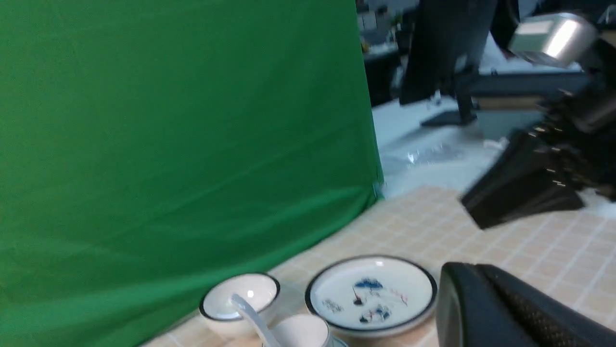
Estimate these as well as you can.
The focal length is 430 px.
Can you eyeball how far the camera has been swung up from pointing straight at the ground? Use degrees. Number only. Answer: 72
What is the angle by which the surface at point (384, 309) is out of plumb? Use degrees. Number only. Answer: 89
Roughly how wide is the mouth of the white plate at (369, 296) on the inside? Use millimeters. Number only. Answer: 176
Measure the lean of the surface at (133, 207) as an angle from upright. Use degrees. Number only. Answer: 3
